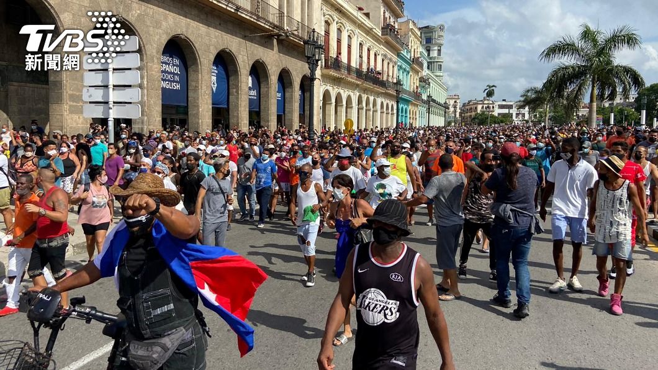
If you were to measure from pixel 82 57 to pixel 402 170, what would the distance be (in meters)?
11.4

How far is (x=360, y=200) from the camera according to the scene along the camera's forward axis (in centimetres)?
516

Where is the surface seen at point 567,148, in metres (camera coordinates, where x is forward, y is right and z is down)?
(5.86, 2.89, -0.44)

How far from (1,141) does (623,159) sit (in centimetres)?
1334

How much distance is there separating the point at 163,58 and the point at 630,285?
17.3 meters

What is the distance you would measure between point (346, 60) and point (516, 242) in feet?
116

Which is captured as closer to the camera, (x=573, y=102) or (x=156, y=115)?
(x=156, y=115)

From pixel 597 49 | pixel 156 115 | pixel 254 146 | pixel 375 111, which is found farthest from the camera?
pixel 375 111

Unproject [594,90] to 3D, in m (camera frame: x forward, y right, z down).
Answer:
(23.52, 12.98, -4.59)

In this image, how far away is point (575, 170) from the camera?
19.3 feet

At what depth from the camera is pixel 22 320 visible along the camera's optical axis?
5.00m

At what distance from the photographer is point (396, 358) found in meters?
2.56

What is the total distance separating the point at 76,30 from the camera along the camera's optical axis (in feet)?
48.1

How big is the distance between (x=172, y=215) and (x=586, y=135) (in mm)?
18452

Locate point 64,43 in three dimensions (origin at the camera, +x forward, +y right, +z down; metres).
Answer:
(14.52, -7.97, -4.25)

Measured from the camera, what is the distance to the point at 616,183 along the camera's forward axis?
5.49 meters

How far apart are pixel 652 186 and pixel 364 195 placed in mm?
6865

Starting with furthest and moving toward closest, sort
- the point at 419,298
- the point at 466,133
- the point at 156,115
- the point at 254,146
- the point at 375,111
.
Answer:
the point at 375,111
the point at 466,133
the point at 156,115
the point at 254,146
the point at 419,298

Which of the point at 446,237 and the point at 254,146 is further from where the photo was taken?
the point at 254,146

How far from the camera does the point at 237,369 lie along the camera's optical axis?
3955 millimetres

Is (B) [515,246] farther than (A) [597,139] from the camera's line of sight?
No

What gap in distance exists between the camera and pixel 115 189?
2.56 m

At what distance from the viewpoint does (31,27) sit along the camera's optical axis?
1543cm
